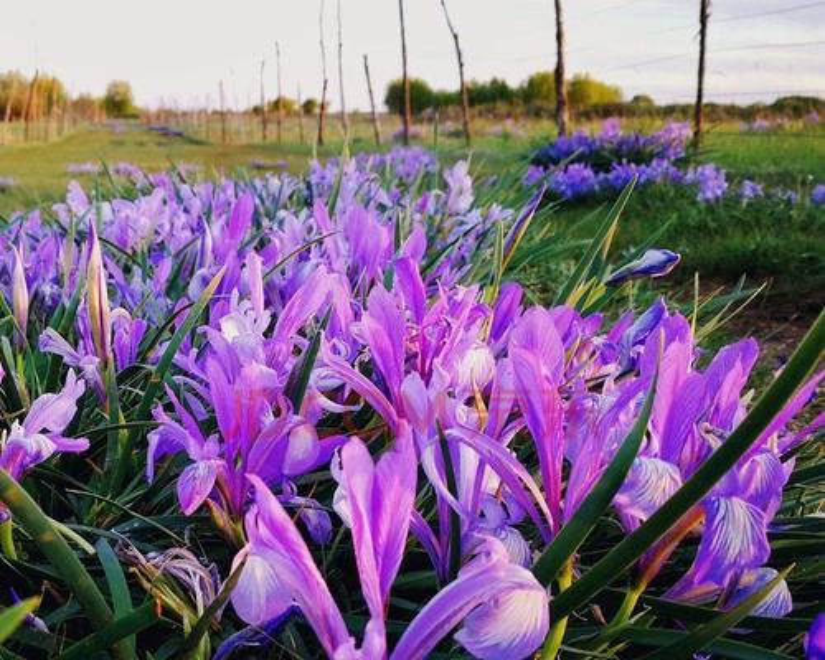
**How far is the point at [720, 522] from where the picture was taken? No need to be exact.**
Approx. 49 cm.

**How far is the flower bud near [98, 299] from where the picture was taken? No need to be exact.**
Approx. 52 cm.

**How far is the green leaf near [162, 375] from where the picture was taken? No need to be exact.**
Approx. 53 cm.

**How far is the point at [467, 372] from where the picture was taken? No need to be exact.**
Approx. 51 cm.

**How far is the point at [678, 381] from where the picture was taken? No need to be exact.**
Approx. 50 cm.

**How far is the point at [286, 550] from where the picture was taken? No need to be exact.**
Approx. 49 cm.

